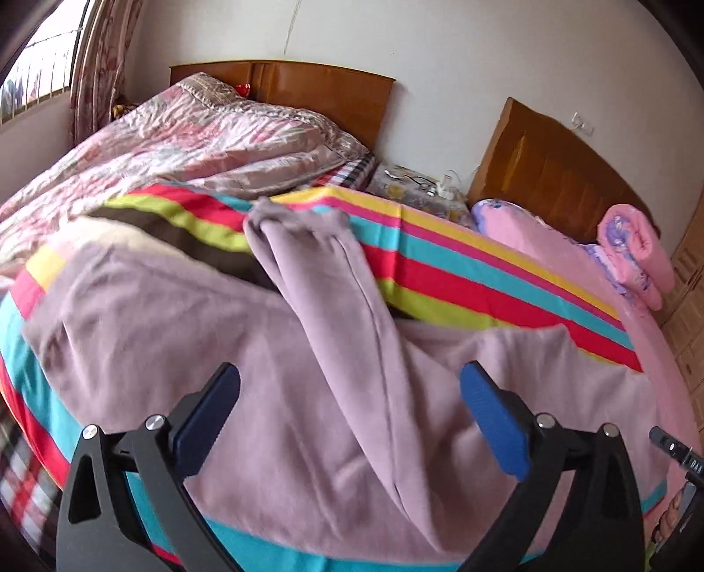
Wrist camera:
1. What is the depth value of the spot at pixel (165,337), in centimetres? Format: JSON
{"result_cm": 18.5}
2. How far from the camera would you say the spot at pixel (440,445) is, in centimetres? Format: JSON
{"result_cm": 17.2}
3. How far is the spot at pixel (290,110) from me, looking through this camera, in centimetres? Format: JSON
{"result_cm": 116.4}
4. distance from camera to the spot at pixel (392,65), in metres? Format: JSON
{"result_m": 1.090}
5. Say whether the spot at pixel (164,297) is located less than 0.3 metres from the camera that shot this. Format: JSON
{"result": true}
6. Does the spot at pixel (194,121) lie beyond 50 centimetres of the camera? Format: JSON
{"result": true}
